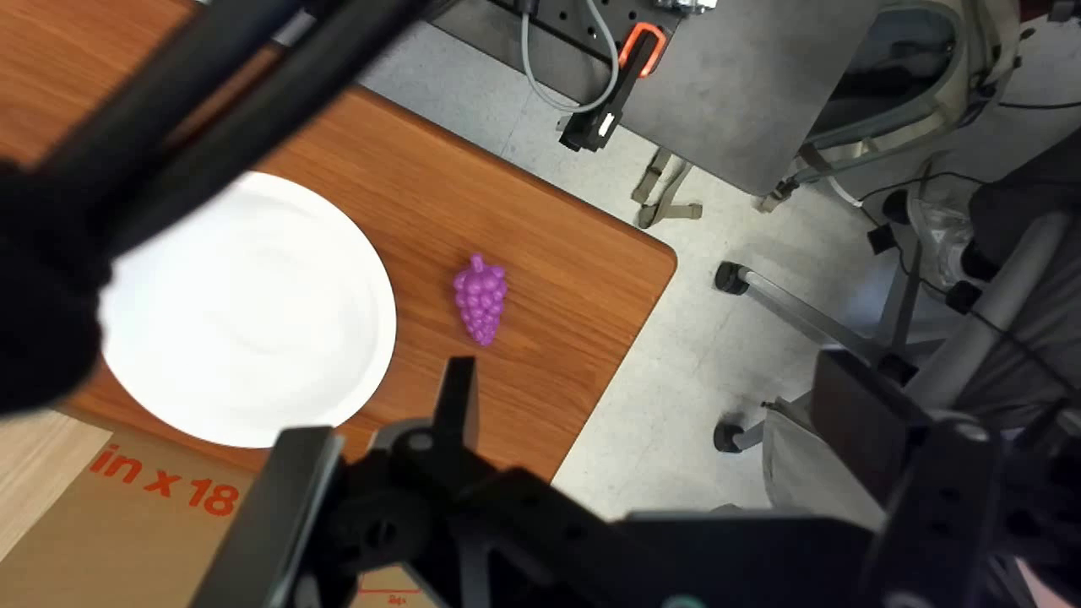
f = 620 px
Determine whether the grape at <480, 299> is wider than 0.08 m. no
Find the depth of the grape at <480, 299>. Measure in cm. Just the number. 49.9
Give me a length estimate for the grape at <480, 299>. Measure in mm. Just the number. 65
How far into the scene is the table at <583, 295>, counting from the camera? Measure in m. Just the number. 0.542
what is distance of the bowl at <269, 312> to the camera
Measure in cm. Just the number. 50.9
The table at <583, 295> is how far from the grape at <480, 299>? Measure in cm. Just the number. 9.6
